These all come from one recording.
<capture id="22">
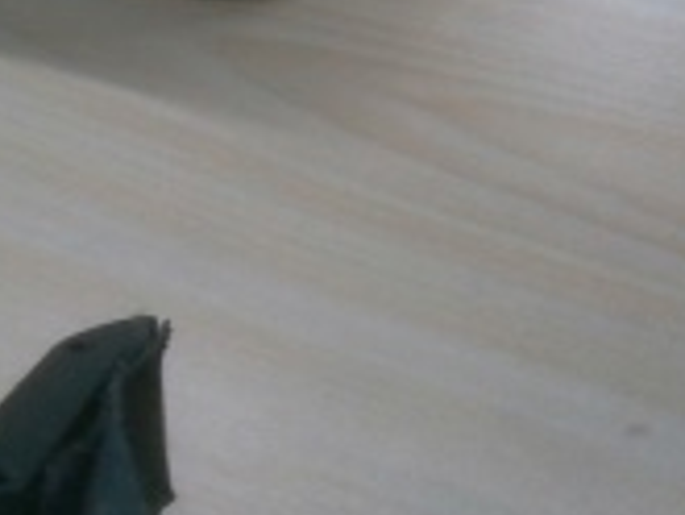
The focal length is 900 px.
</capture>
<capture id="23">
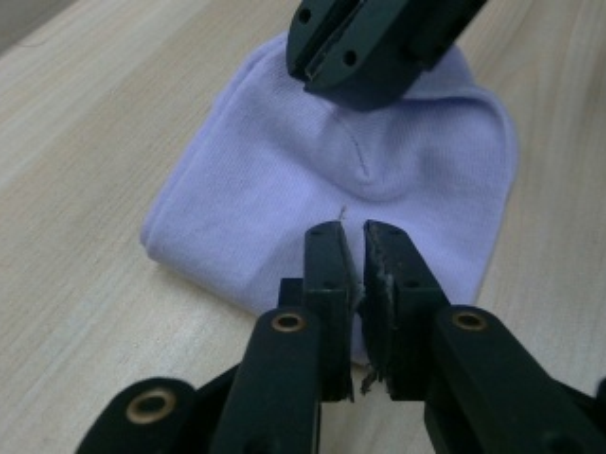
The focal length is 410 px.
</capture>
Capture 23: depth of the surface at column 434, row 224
10.0 centimeters
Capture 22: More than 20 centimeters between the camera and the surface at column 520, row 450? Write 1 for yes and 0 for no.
0
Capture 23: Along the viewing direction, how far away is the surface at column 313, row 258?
8.0 centimeters
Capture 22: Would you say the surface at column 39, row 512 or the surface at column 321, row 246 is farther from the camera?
The surface at column 321, row 246
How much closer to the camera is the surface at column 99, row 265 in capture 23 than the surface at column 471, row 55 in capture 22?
8.1 centimeters
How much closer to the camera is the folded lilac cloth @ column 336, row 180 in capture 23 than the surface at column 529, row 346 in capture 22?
6.2 centimeters
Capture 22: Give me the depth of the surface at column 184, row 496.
15.4 centimeters
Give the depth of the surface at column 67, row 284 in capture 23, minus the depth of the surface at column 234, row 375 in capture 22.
-4.7 centimeters
